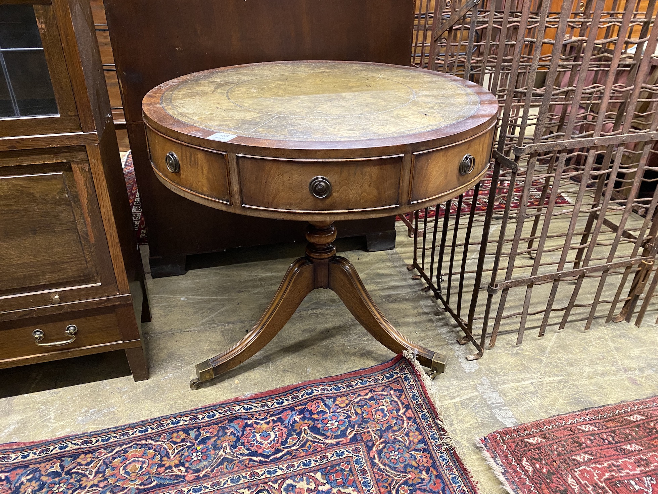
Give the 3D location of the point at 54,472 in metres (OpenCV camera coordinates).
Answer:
(-0.76, 0.63, 1.32)

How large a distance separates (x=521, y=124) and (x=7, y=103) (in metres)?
1.44

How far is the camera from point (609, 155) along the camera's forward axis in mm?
1699

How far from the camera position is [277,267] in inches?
91.4

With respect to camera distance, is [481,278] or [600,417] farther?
[481,278]

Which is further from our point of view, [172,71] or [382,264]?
[382,264]

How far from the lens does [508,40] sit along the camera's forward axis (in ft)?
10.9

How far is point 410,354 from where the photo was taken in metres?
1.64

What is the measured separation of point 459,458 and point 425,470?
0.34 feet

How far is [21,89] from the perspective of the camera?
3.91ft

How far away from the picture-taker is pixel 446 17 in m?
2.20

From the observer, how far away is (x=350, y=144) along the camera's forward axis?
1038mm

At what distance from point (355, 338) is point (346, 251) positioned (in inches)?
27.8

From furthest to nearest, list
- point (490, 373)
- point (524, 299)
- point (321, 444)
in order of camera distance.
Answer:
1. point (524, 299)
2. point (490, 373)
3. point (321, 444)

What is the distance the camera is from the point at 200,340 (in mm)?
1824

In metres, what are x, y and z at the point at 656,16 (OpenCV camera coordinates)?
(0.94, -0.66, 1.36)

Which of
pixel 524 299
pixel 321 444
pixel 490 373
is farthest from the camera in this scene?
pixel 524 299

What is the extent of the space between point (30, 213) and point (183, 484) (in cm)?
86

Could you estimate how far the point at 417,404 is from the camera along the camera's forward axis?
1.51 m

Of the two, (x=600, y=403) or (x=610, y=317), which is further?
(x=610, y=317)

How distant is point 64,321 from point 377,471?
1.04m

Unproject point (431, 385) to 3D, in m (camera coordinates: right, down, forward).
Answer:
(0.34, 0.45, 1.55)

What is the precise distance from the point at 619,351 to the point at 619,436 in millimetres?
441
